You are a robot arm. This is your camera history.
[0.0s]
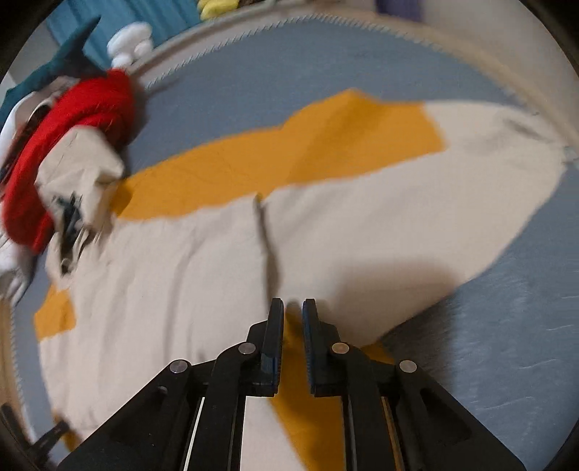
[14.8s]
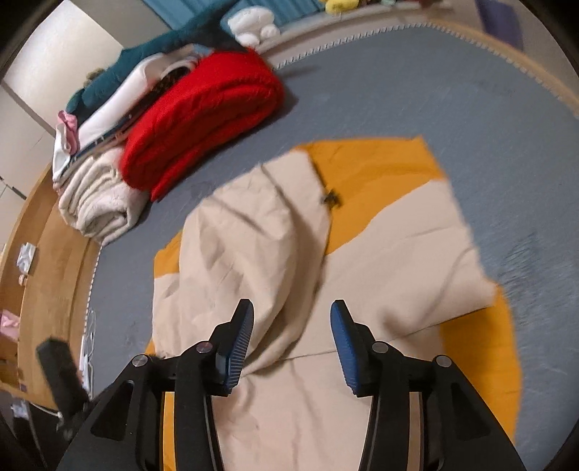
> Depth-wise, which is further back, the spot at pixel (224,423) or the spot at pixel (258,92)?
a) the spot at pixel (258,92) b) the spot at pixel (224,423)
a) the spot at pixel (258,92)
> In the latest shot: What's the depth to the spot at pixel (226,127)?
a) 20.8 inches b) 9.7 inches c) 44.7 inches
a) 20.8 inches
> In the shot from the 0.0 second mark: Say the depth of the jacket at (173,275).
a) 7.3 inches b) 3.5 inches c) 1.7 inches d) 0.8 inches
a) 7.3 inches
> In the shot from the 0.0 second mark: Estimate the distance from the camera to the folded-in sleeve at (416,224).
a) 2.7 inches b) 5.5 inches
b) 5.5 inches
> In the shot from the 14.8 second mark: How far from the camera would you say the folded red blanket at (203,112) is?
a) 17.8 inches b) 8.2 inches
a) 17.8 inches
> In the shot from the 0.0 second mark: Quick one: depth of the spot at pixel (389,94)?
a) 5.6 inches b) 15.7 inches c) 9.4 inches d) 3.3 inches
c) 9.4 inches
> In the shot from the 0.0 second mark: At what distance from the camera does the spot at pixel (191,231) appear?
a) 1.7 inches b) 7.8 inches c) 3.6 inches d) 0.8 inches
b) 7.8 inches
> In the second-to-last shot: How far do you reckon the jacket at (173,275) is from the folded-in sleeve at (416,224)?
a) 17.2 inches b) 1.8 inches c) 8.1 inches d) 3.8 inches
c) 8.1 inches
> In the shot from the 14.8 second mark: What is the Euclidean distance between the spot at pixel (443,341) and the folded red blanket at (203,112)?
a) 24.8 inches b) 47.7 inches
a) 24.8 inches
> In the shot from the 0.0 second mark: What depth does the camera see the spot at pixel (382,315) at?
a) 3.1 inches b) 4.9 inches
b) 4.9 inches
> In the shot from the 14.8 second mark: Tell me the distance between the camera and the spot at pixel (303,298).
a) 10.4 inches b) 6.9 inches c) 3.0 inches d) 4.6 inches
a) 10.4 inches
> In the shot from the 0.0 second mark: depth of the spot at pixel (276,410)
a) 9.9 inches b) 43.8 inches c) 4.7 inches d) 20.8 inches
c) 4.7 inches
